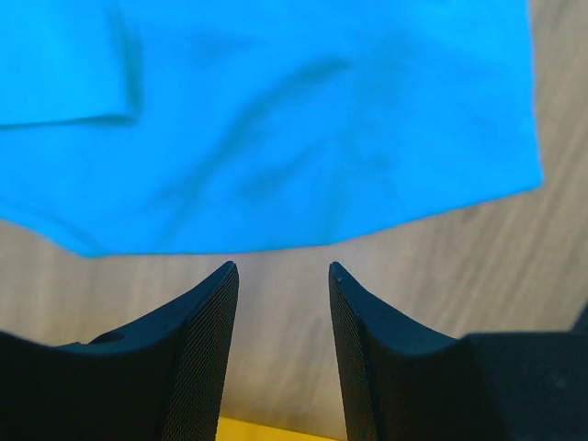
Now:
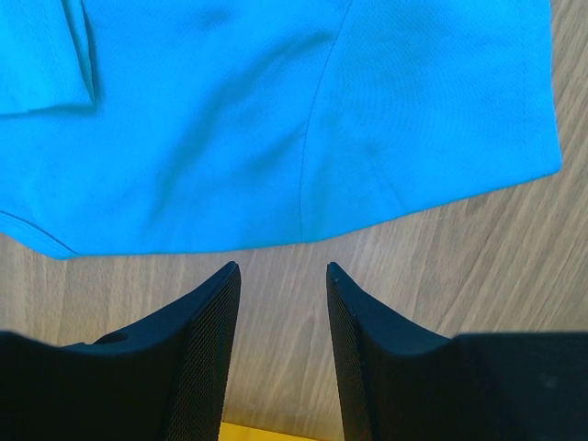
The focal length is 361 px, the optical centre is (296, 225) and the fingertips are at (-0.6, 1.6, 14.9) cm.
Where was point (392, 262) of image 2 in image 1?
[395, 265]
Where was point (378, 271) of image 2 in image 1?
[381, 273]
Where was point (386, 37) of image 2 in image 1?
[397, 67]
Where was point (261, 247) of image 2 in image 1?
[276, 249]
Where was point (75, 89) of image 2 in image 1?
[119, 100]
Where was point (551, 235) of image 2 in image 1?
[534, 244]
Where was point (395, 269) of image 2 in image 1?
[397, 272]
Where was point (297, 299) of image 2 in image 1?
[305, 299]
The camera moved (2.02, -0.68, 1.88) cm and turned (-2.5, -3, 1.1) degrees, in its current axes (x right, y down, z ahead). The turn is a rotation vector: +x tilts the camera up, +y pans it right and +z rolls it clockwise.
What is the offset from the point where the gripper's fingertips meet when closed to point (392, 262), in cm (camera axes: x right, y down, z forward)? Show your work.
Match in image 1: (395, 265)
Lens distortion: small
Corrected for the turn = (395, 265) rotated by (2.5, 3, -1.1) degrees = (416, 248)
Disparity in x = 416 - 392 = 24 px
Pixels from centre = 416 - 296 = 120 px
Depth = (focal length * move right - pixels from centre * move ahead) / disparity = (361 * 2.02 - 120 * 1.88) / 24 = (729.22 - 225.6) / 24 = 503.62 / 24 = 21.0 cm
Right of the camera = (x - centre x) * depth / focal length = (392 - 296) * 21.0 / 361 = 5.6 cm
Down from the camera = (y - centre y) * depth / focal length = (262 - 225) * 21.0 / 361 = 2.2 cm
From the fingertips = (right, down, depth) - fingertips = (5.6, 2.2, 21.0) - (-0.6, 1.6, 14.9) = (6.2, 0.6, 6.1) cm
Between the fingers? no
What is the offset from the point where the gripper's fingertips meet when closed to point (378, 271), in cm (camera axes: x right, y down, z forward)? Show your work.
Match in image 1: (381, 273)
Lens distortion: small
Corrected for the turn = (381, 273) rotated by (2.5, 3, -1.1) degrees = (402, 256)
Disparity in x = 402 - 378 = 24 px
Pixels from centre = 402 - 296 = 106 px
Depth = (focal length * move right - pixels from centre * move ahead) / disparity = (361 * 2.02 - 106 * 1.88) / 24 = (729.22 - 199.28) / 24 = 529.94 / 24 = 22.1 cm
Right of the camera = (x - centre x) * depth / focal length = (378 - 296) * 22.1 / 361 = 5.0 cm
Down from the camera = (y - centre y) * depth / focal length = (271 - 225) * 22.1 / 361 = 2.8 cm
From the fingertips = (right, down, depth) - fingertips = (5.0, 2.8, 22.1) - (-0.6, 1.6, 14.9) = (5.6, 1.2, 7.2) cm
Between the fingers? no
